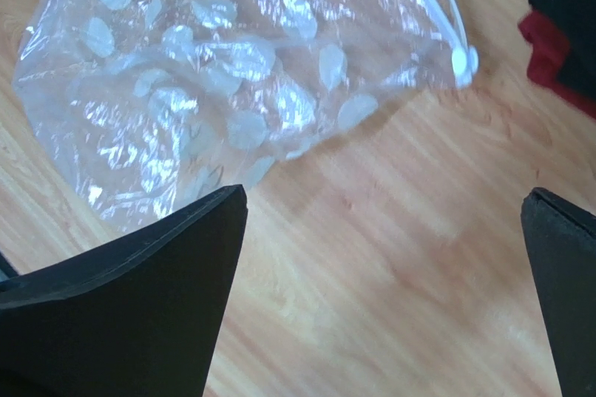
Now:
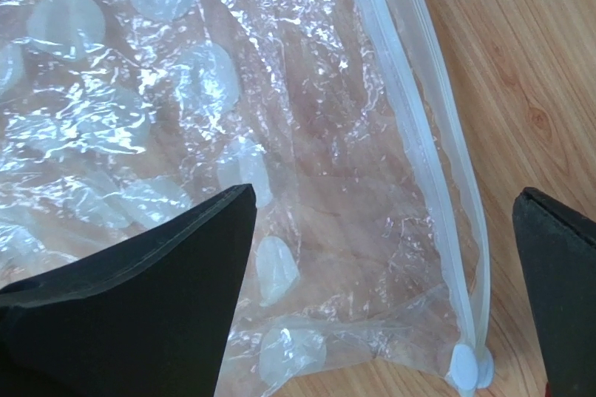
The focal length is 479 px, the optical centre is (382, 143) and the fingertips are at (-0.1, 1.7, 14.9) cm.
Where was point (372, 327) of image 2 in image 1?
[398, 71]
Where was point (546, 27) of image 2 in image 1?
out of view
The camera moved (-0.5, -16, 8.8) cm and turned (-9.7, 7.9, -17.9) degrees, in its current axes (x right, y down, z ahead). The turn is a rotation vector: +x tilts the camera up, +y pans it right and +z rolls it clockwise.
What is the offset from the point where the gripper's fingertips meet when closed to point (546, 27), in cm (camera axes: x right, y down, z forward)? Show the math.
Same point in image 1: out of view, so can't triangulate
Depth by eye: about 16.4 cm
Right of the camera = (x - centre x) * depth / focal length = (546 - 382) * 16.4 / 479 = 5.6 cm
Down from the camera = (y - centre y) * depth / focal length = (27 - 143) * 16.4 / 479 = -4.0 cm
Offset = (right, down, depth) - fingertips = (5.6, -4.0, 16.4) - (-0.1, 1.7, 14.9) = (5.7, -5.7, 1.5) cm
Would the fingertips close on that exact spot? no
